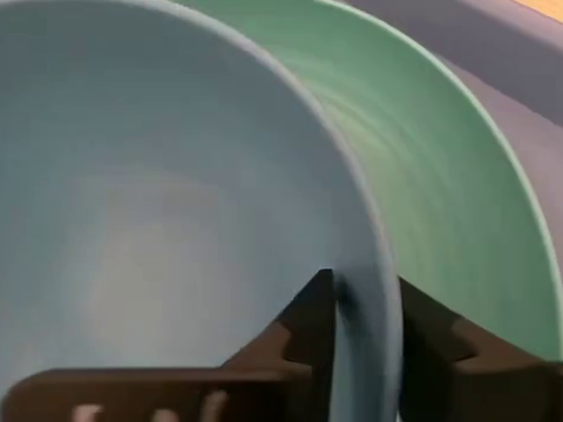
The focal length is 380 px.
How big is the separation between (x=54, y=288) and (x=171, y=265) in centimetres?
4.2

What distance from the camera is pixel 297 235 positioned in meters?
0.113

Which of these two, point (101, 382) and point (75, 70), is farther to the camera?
point (75, 70)

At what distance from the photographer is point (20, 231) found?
13.6cm

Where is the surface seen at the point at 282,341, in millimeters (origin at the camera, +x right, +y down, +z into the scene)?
(0, 23, 65)

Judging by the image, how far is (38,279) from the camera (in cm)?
13.6

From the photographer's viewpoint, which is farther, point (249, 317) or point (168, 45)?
point (249, 317)

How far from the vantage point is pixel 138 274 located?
133mm

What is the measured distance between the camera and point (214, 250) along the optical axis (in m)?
0.129

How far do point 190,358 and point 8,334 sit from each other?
0.206 feet

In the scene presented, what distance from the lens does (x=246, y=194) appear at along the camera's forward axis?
0.123 meters

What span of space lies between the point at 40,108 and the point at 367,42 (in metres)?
0.106

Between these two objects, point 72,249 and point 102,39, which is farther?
point 72,249

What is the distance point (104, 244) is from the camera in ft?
0.446

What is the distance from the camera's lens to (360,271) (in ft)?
0.280

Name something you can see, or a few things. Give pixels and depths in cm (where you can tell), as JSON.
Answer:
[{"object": "turquoise plate", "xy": [466, 201]}, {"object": "light blue bowl", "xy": [113, 211], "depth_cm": 13.6}]

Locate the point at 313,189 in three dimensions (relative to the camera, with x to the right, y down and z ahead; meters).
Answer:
(0.009, -0.006, 0.102)
